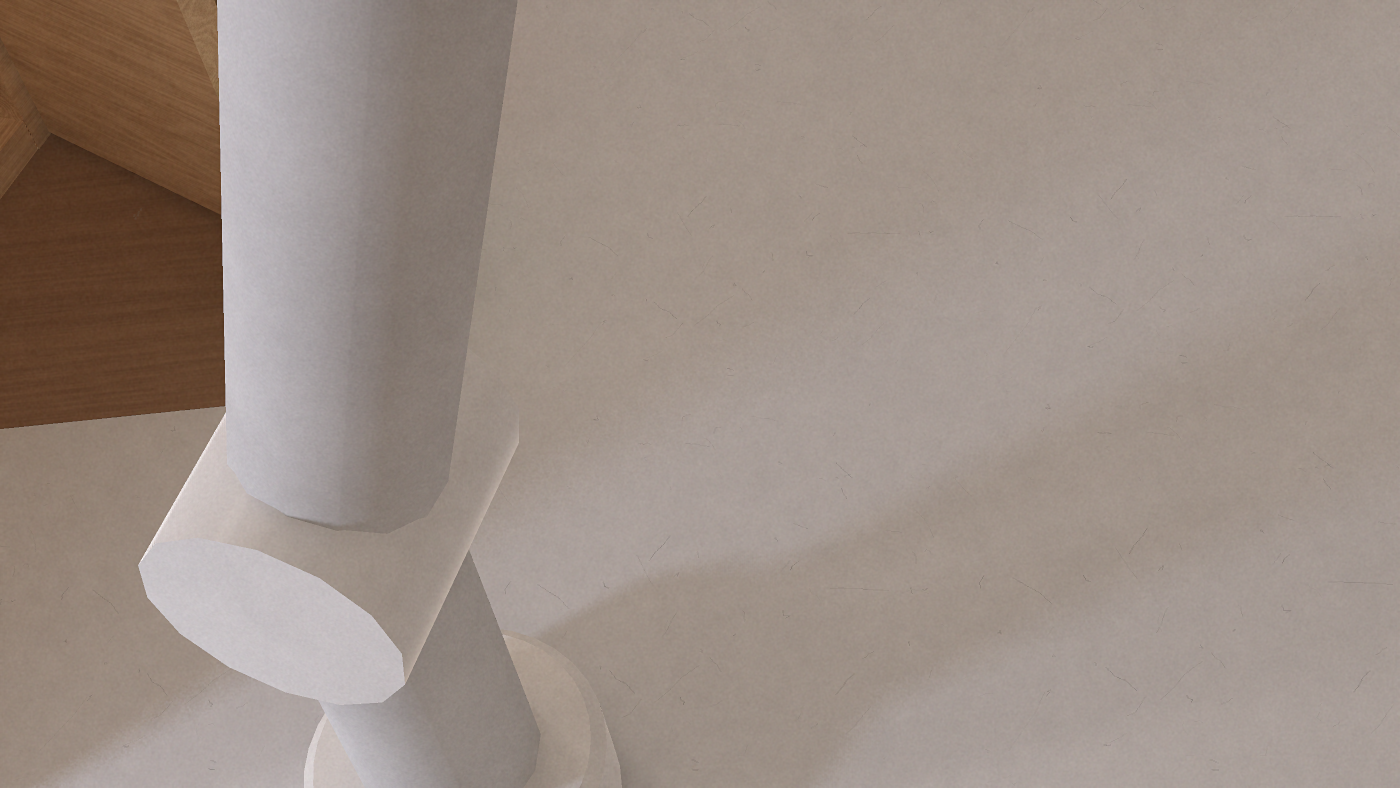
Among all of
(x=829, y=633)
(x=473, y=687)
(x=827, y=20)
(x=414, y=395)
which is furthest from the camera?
(x=827, y=20)

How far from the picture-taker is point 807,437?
2.443 feet

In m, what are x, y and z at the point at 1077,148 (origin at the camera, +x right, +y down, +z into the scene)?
(0.140, -0.091, 0.812)

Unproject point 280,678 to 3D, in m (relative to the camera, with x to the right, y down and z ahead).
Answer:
(-0.106, 0.072, 0.550)

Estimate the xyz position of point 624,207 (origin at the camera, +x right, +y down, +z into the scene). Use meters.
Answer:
(-0.029, -0.071, 0.826)

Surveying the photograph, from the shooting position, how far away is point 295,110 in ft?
1.262

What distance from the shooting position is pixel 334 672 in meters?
0.537

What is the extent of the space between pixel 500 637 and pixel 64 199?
1.203 ft

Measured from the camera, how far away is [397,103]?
0.382 meters

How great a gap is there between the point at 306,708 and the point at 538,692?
0.308ft

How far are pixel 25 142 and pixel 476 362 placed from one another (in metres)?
0.415

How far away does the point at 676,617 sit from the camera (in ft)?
2.317

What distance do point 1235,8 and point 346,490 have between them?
19.22 inches

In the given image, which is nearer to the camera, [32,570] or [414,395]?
[414,395]

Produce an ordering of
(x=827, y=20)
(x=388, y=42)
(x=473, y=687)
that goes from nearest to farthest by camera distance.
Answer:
(x=388, y=42) < (x=473, y=687) < (x=827, y=20)

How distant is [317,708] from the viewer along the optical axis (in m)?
0.704

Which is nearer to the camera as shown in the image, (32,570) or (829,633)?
(829,633)

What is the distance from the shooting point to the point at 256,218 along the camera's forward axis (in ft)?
1.375

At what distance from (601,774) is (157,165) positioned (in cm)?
34.6

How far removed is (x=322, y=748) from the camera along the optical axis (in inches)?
25.69

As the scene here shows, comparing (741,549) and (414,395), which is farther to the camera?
(741,549)

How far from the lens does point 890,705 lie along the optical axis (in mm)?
674

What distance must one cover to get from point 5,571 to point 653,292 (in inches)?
9.76
